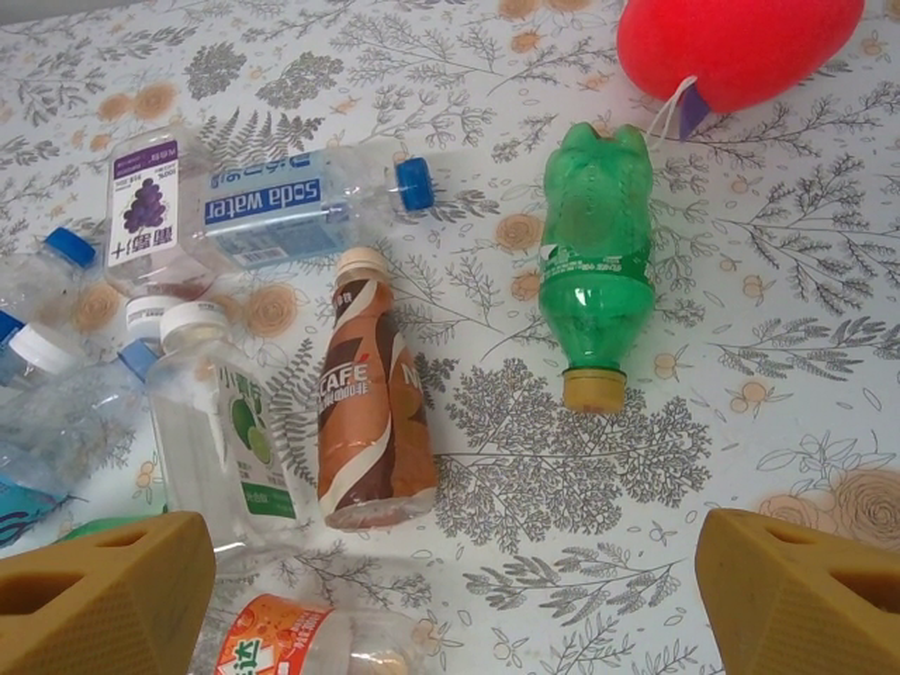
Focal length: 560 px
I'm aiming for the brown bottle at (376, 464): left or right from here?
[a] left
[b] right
a
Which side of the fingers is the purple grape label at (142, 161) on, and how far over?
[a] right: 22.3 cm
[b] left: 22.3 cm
b
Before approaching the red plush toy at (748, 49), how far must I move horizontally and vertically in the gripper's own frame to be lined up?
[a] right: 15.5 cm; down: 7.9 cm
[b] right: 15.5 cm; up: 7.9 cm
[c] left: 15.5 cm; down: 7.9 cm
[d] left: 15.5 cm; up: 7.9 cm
b
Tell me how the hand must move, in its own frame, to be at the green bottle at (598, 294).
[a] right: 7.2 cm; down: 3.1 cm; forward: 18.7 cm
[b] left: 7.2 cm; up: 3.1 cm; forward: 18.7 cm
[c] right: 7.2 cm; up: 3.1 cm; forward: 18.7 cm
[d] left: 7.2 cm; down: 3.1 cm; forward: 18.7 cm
a
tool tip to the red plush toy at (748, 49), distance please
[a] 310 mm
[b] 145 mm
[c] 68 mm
a
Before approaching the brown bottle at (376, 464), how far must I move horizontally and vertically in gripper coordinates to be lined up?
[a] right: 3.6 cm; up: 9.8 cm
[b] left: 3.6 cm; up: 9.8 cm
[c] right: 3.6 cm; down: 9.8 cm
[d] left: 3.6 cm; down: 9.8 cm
d
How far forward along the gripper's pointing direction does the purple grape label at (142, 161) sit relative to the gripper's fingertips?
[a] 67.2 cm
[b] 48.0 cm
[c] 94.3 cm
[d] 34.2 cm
d
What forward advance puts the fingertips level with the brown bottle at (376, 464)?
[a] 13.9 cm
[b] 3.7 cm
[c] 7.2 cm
a
